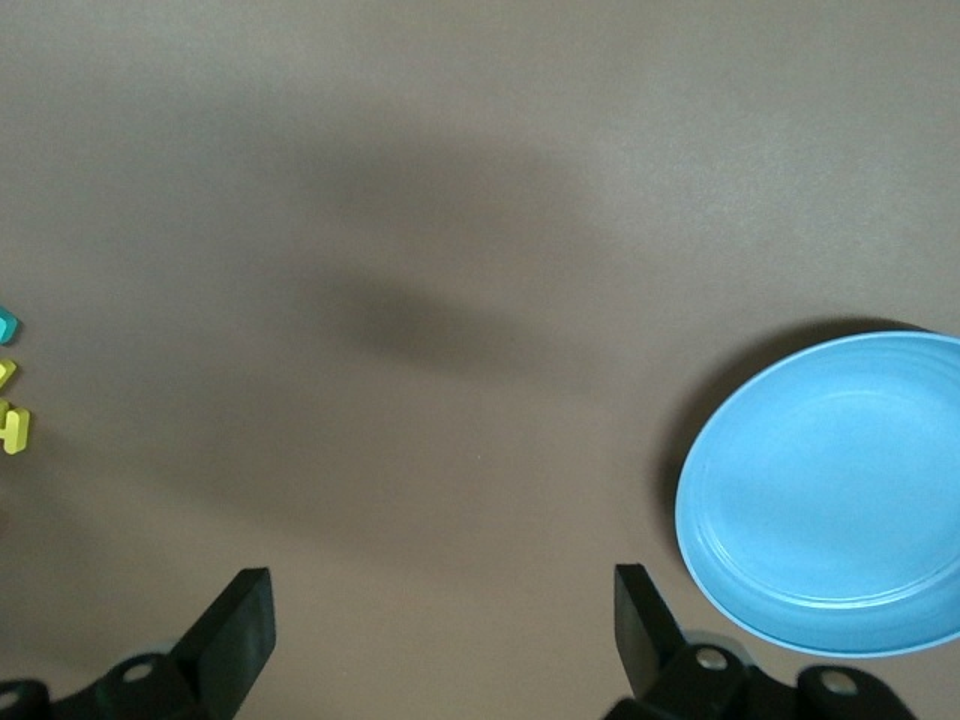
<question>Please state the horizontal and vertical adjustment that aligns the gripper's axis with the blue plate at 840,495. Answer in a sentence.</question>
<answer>Shift 21.5cm right and 3.5cm down.</answer>
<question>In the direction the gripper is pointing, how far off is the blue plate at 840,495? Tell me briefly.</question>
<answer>Close to 15.8cm.</answer>
